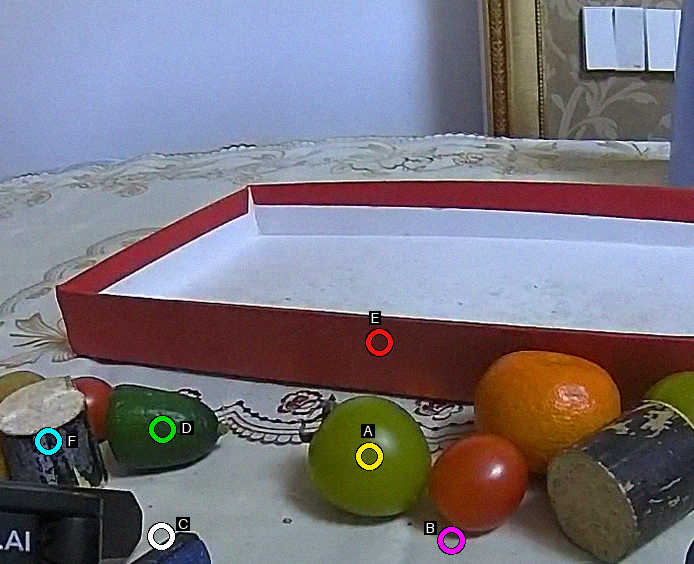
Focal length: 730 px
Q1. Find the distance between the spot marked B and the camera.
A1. around 19 cm

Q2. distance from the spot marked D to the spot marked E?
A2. around 8 cm

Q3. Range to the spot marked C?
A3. around 21 cm

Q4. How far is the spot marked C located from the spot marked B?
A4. around 9 cm

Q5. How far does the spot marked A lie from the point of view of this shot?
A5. around 20 cm

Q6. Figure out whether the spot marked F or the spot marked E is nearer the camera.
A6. the spot marked F

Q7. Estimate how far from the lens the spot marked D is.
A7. around 24 cm

